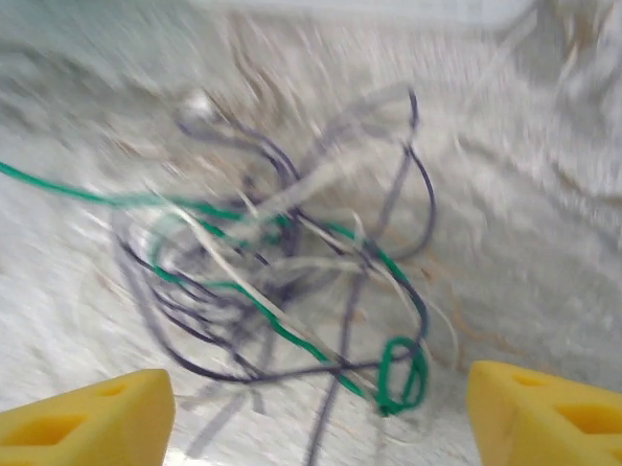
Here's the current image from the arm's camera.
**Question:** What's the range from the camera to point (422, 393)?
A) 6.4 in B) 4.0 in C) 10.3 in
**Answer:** A)

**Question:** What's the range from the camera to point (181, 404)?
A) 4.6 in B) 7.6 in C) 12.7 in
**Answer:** B)

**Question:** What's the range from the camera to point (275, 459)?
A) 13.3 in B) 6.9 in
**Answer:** B)

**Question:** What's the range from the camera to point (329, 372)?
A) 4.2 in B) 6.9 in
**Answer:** B)

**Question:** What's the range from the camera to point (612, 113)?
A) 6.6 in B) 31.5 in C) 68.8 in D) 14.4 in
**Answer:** A)

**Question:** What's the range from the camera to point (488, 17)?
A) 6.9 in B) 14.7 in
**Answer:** A)

